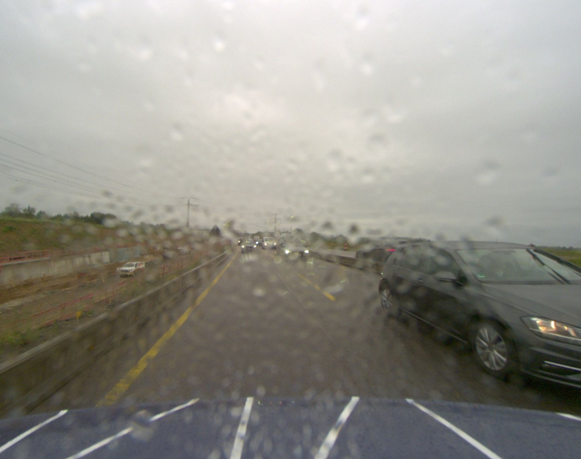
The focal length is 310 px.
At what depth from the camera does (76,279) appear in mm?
36610

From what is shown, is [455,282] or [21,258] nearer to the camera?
[455,282]

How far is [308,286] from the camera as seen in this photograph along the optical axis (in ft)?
35.9

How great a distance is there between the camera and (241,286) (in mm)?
10895

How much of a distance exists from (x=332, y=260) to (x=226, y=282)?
10605mm

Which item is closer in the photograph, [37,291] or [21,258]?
[37,291]

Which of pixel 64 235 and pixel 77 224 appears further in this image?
pixel 77 224

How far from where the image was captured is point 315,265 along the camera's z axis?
18935mm

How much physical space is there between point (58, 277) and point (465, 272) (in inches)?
1829

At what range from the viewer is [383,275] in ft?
20.8

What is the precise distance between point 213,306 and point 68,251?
5369 cm

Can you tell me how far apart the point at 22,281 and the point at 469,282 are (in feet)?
161

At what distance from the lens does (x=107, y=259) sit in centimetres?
5978

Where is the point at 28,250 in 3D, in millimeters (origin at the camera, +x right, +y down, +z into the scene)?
(-39158, 3015, 41619)

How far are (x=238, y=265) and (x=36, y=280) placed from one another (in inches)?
1411

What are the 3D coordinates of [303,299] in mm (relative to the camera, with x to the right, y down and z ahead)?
(297, 1898, 8474)

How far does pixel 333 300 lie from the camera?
845 centimetres

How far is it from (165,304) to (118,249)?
69429 mm

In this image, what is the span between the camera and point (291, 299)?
856cm

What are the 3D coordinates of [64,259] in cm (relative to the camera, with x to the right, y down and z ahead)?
(-3644, 467, 4559)

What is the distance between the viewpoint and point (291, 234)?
170 ft

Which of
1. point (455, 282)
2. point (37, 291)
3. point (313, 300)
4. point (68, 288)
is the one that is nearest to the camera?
point (455, 282)

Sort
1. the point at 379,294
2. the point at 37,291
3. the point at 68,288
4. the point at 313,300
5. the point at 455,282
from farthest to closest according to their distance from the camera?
the point at 68,288
the point at 37,291
the point at 313,300
the point at 379,294
the point at 455,282
